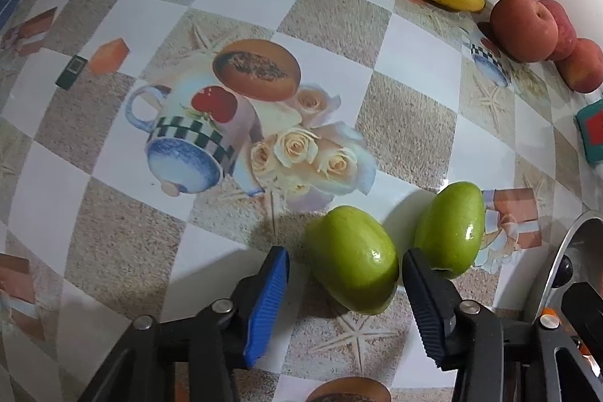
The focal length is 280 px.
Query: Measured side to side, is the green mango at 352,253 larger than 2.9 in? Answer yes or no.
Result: No
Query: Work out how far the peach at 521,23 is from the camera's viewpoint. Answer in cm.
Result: 18.9 cm or so.
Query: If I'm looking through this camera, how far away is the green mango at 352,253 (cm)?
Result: Roughly 10.6 cm from the viewpoint.
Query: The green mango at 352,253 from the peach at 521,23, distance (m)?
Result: It's about 0.249 m.
